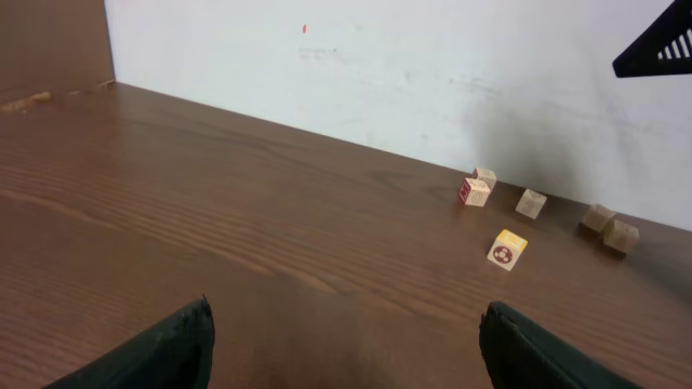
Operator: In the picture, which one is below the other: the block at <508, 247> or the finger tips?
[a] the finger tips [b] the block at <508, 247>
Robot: a
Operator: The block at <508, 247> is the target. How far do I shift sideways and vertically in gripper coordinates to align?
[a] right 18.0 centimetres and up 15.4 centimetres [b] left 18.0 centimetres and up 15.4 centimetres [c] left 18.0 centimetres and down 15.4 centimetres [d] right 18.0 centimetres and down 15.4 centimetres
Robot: d
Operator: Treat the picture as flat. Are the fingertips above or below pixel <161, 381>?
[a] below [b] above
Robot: b
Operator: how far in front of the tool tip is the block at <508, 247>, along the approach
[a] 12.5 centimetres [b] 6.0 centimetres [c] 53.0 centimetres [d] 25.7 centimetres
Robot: d
